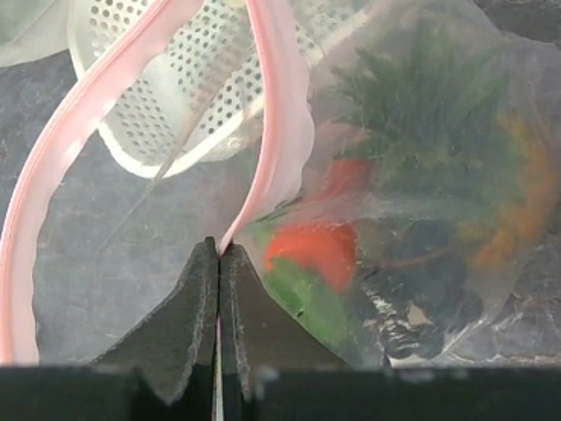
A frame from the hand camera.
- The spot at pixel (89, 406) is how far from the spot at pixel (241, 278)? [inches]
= 3.3
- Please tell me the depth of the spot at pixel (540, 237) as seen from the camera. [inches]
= 15.8
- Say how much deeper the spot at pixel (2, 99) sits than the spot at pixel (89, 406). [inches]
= 27.2
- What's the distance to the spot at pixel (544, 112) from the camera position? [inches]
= 15.7
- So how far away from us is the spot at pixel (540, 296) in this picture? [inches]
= 15.7
